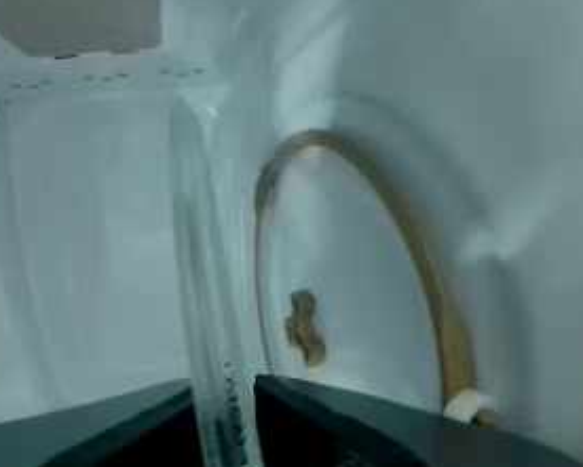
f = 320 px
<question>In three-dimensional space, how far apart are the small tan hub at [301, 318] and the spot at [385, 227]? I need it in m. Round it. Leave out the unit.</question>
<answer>0.07</answer>
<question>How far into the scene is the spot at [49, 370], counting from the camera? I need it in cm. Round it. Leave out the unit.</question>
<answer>21</answer>
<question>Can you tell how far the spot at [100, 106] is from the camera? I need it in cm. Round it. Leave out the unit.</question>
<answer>19</answer>
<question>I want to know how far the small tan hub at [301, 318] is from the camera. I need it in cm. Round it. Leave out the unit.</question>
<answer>14</answer>
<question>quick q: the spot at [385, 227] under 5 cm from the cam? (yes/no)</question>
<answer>no</answer>
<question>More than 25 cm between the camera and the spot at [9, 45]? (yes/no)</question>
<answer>no</answer>
